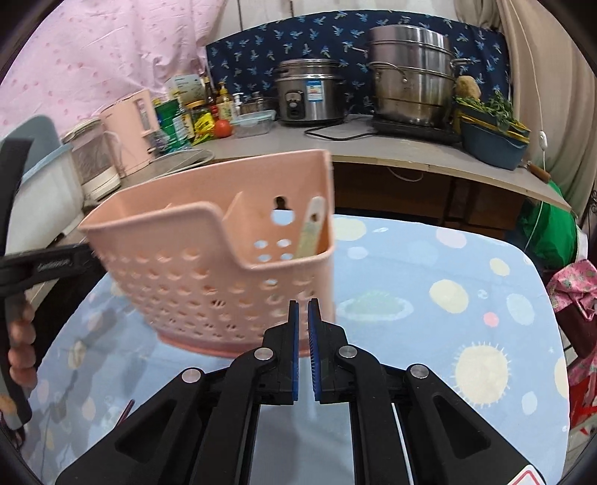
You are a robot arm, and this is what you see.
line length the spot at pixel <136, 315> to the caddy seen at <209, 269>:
20.1 centimeters.
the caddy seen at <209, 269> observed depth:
11.8 centimeters.
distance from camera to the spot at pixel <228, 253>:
11.1 centimeters.
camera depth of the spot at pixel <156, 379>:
16.4 centimeters.
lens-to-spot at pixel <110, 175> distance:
45.0 centimeters.
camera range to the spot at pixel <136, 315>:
22.7 centimeters.
